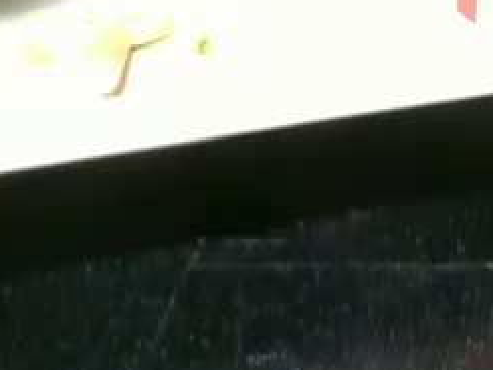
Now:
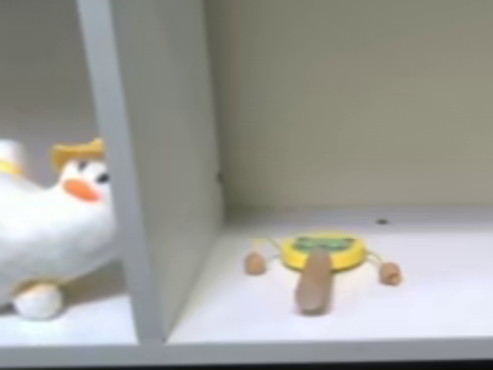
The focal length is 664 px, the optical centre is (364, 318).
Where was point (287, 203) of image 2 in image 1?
out of view
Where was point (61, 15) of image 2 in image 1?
out of view
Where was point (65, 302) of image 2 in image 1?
out of view
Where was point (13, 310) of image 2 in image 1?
out of view
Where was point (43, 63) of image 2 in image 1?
out of view
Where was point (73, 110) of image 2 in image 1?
out of view
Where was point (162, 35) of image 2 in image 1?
out of view
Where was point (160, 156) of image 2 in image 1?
out of view
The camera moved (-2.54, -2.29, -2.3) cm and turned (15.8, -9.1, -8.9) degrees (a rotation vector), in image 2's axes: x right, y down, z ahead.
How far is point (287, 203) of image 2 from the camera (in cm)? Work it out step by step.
Same point in image 1: out of view, so can't triangulate
Depth by eye ≈ 48.4 cm
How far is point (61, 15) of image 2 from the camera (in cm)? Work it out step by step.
Same point in image 1: out of view, so can't triangulate
Depth by eye ≈ 40.4 cm
